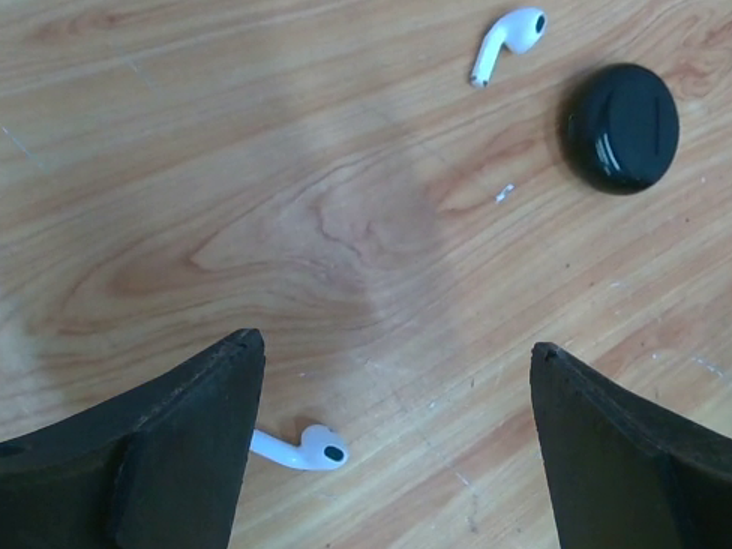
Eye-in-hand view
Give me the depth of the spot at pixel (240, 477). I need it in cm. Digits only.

13.4

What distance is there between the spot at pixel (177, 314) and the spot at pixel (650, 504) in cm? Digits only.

13.3

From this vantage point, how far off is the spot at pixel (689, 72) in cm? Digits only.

24.5

